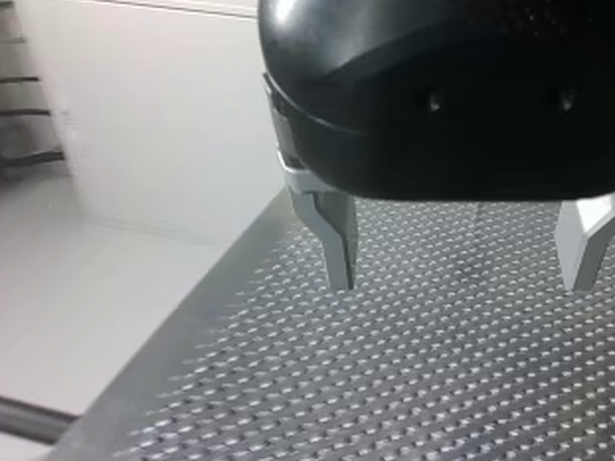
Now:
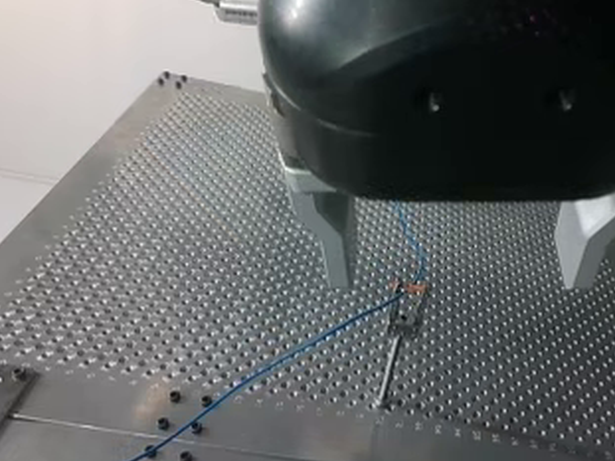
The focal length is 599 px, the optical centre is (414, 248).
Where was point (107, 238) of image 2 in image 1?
[278, 321]
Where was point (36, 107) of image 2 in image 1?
[217, 172]
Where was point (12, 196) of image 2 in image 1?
[192, 259]
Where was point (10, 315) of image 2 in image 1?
[158, 427]
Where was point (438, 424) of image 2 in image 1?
out of view
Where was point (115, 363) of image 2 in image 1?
out of view
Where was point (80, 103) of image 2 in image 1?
[256, 167]
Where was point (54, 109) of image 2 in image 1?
[233, 173]
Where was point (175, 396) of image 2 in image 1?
out of view
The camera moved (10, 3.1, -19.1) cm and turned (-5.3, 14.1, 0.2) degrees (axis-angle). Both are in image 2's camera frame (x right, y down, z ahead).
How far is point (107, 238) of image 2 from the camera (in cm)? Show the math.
In image 1: (278, 321)
Lens distortion: small
With the camera's turn undone = (278, 321) rotated by (5.3, -14.1, -0.2) degrees = (112, 270)
Parallax in y = 270 − 238 = 32 px
Pixels from centre = 270 − 248 = 22 px
Depth = (focal length × move down − pixels from centre × move ahead) / parallax = (599 × 3.1 − 22 × (-19.1)) / 32 = (1856.9 − (-420.2)) / 32 = 2277.1 / 32 = 71.2 cm
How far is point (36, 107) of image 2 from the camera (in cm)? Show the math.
In image 1: (217, 172)
Lens distortion: small
With the camera's turn undone = (217, 172) rotated by (5.3, -14.1, -0.2) degrees = (29, 102)
Parallax in x = 29 − 36 = -7 px, too small to triangulate
Depth by eye ≈ 164.7 cm
